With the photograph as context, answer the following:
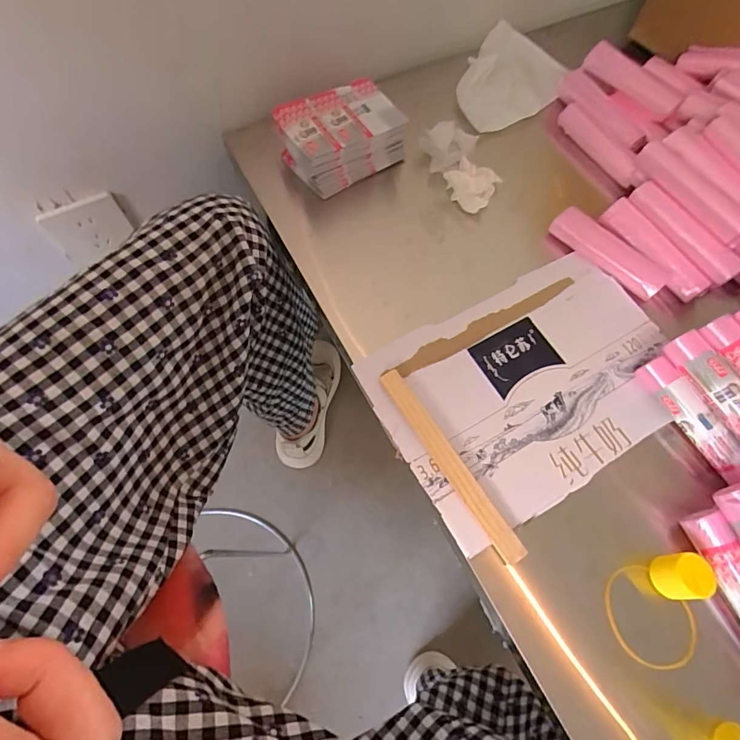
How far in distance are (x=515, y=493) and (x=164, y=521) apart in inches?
11.26

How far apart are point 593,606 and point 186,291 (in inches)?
17.24

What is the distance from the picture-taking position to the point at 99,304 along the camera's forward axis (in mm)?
329

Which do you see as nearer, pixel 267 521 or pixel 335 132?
pixel 335 132

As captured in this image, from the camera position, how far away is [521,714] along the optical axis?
1.269 ft

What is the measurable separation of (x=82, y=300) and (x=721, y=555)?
50.5 cm

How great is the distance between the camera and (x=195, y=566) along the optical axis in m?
0.351

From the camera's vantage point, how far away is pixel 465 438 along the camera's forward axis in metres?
0.364

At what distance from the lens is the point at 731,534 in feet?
1.039

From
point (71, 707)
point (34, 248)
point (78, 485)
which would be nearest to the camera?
point (71, 707)

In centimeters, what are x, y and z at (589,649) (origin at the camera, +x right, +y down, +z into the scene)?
(18.4, 23.4, 36.6)

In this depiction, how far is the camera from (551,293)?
42.9 cm

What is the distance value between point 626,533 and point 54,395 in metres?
0.468

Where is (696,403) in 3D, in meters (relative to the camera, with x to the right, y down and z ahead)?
(0.269, 0.027, 0.359)

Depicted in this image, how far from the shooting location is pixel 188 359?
0.383 meters

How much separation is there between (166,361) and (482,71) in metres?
0.496

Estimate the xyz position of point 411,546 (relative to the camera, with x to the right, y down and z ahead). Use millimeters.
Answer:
(72, 306, 755)

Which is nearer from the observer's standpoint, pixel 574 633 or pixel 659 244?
pixel 574 633

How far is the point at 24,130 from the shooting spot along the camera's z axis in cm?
41.6

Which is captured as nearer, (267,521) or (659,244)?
(659,244)

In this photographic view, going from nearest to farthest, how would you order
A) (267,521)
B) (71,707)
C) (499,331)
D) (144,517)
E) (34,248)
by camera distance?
(71,707) → (144,517) → (499,331) → (34,248) → (267,521)

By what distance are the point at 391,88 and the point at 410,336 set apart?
1.140ft

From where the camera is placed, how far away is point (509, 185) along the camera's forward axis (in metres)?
0.489
